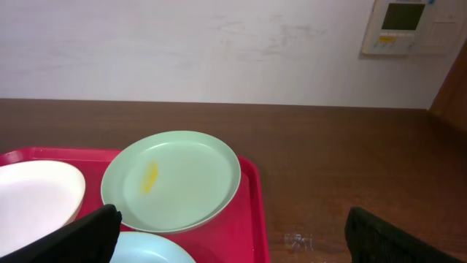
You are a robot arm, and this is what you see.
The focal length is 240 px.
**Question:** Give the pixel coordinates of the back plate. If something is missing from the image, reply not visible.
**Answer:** x=172, y=181

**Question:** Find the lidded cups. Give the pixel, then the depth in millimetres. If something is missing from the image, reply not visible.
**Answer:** not visible

